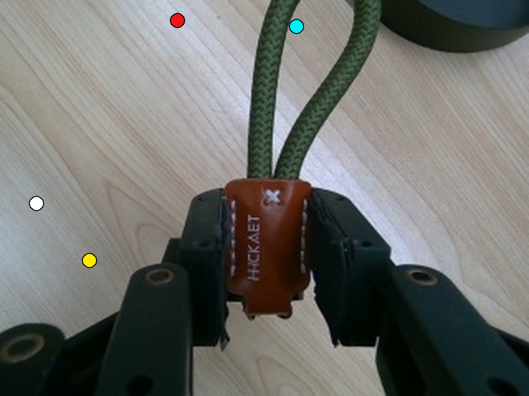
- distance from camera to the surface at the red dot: 20.4 centimeters.
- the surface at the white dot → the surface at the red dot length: 13.1 centimeters.
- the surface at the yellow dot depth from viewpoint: 19.1 centimeters.
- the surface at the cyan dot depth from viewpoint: 21.2 centimeters.
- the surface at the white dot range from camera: 18.9 centimeters.
